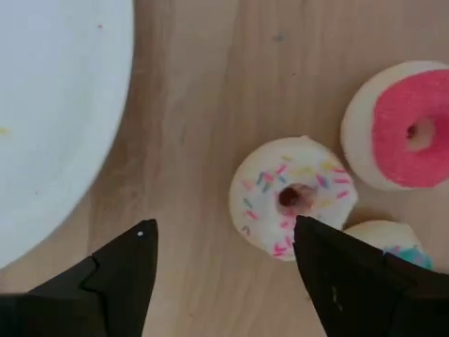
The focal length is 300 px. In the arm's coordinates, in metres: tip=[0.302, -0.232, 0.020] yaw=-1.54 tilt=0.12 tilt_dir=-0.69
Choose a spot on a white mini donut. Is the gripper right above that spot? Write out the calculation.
White mini donut: pixel (291, 162)
Going straight down, the gripper lands at: (213, 198)
Gap right in the picture ≈ 0.030 m
Gap up in the picture ≈ 0.019 m
Picture right, in the arm's axes = (cos(yaw), sin(yaw)) = (cos(-1.54), sin(-1.54)) = (0.031, -1.000)
Picture up, in the arm's axes = (-sin(yaw), cos(yaw)) = (1.000, 0.031)
Move = gap right × picture right + gap up × picture up = 0.030 × (0.031, -1.000) + 0.019 × (1.000, 0.031) = (0.020, -0.029) m
Target = tip + move = (0.302, -0.232) + (0.020, -0.029) = (0.322, -0.261) m
Length of the move = √(0.020² + (-0.029)²) = 0.035 m
Lined up (within 0.02 m)? 0.035 ≥ 0.02, so no
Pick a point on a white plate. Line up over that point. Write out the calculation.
White plate: pixel (12, 67)
Going straight down, the gripper lands at: (213, 198)
Gap right in the picture ≈ -0.076 m
Gap up in the picture ≈ 0.055 m
Picture right, in the arm's axes = (cos(yaw), sin(yaw)) = (cos(-1.54), sin(-1.54)) = (0.031, -1.000)
Picture up, in the arm's axes = (-sin(yaw), cos(yaw)) = (1.000, 0.031)
Move = gap right × picture right + gap up × picture up = -0.076 × (0.031, -1.000) + 0.055 × (1.000, 0.031) = (0.053, 0.078) m
Target = tip + move = (0.302, -0.232) + (0.053, 0.078) = (0.355, -0.154) m
Length of the move = √(0.053² + 0.078²) = 0.094 m
Lined up before the move (within 0.02 m)? 0.094 ≥ 0.02, so no
